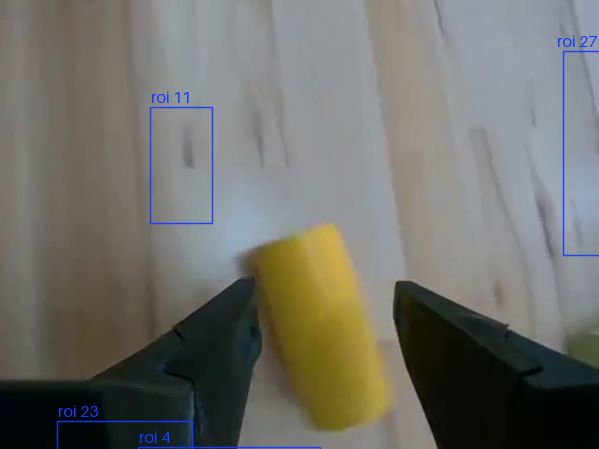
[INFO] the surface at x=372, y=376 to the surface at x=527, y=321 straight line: 9 cm
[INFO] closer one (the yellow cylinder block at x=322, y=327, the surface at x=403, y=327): The surface at x=403, y=327
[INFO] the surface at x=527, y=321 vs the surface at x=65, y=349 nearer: The surface at x=65, y=349
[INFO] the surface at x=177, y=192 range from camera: 14 cm
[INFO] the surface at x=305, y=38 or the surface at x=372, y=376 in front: The surface at x=372, y=376
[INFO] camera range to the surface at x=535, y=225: 19 cm
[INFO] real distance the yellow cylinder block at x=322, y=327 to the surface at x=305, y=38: 12 cm
